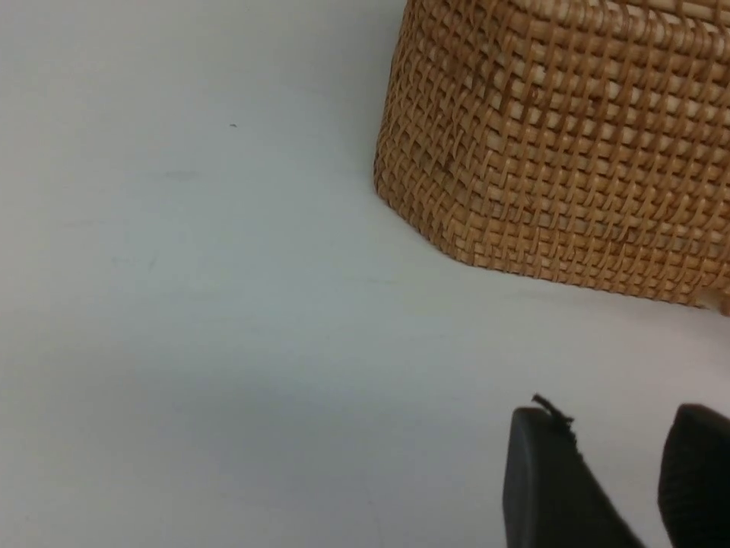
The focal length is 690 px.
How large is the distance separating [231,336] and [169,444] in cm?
5.0

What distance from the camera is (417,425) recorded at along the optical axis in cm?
24.4

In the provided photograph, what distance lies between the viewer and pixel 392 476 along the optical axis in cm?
22.7

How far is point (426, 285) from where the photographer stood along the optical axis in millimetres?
295

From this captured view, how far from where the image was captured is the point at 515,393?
0.263 m

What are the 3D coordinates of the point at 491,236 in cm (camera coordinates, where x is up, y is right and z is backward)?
(1.6, 5.4, -29.5)

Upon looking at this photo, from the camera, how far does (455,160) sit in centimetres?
28.2

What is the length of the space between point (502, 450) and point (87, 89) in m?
0.269

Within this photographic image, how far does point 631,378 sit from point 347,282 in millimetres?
121

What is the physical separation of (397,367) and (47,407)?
0.122 m

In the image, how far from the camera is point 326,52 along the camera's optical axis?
0.424m

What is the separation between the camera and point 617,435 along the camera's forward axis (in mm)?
257

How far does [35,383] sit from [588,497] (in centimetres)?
19.7

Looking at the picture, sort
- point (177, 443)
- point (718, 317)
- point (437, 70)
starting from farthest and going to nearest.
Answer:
point (718, 317), point (437, 70), point (177, 443)

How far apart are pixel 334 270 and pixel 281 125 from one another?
0.108 metres

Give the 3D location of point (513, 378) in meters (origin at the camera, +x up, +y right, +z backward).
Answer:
(-0.041, 0.058, -0.267)

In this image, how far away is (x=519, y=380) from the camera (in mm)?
268

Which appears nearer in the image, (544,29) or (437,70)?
(544,29)

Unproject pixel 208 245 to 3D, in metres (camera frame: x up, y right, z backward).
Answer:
(0.012, -0.066, -0.287)

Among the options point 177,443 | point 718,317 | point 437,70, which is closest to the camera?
point 177,443

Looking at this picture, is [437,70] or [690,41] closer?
[690,41]

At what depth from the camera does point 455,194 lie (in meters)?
0.288

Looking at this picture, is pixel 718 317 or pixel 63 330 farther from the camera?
pixel 718 317
